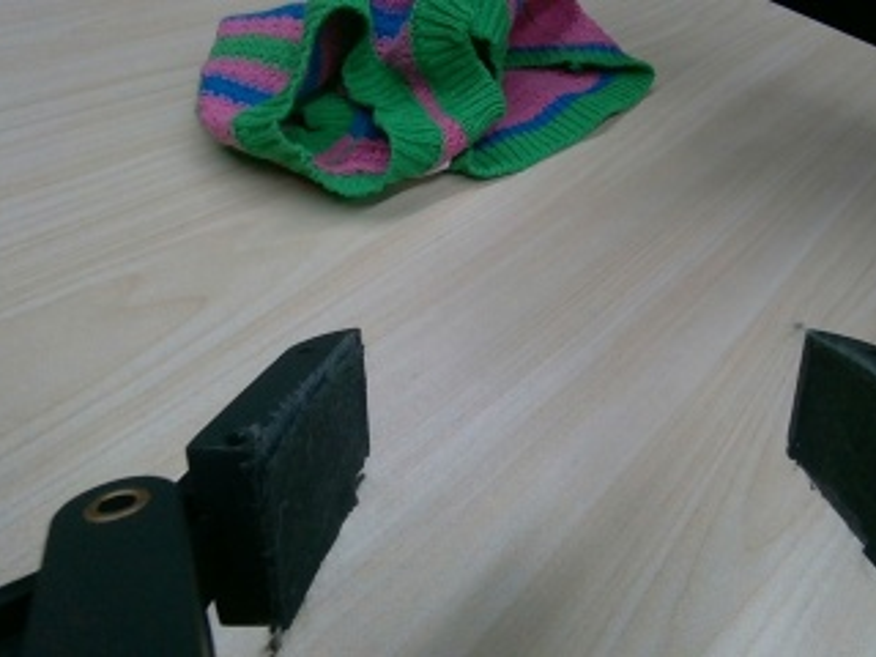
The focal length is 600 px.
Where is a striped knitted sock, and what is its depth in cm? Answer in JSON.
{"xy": [381, 91], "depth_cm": 24.0}
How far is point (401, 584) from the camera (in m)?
0.141
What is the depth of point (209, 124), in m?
0.215
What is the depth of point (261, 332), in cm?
18.2
